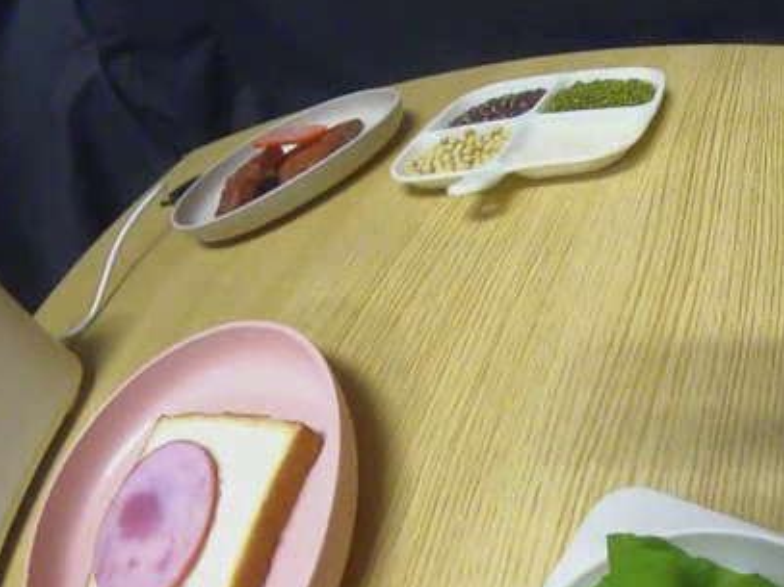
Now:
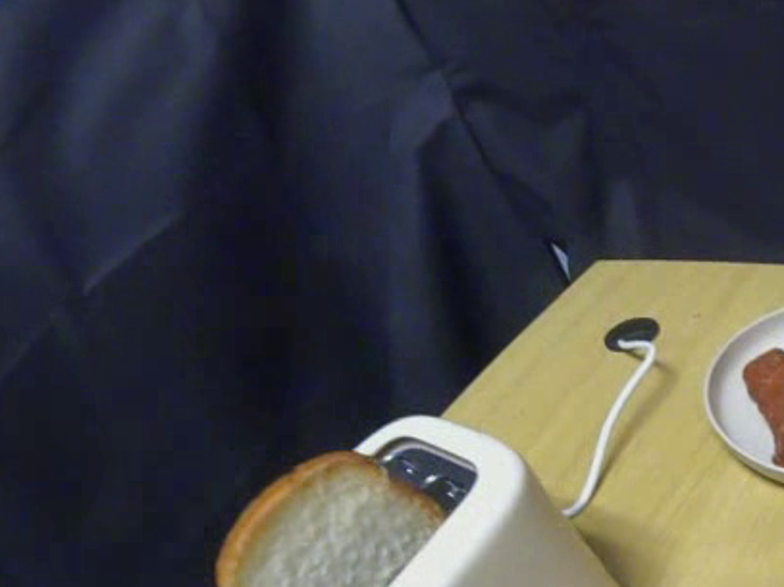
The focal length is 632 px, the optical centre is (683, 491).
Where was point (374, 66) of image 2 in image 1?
[55, 48]
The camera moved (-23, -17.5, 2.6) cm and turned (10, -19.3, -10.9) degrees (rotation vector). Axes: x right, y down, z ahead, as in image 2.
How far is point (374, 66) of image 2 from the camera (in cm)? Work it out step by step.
Match in image 1: (55, 48)
Lens distortion: too large to triangulate
Depth by eye ≈ 63.9 cm
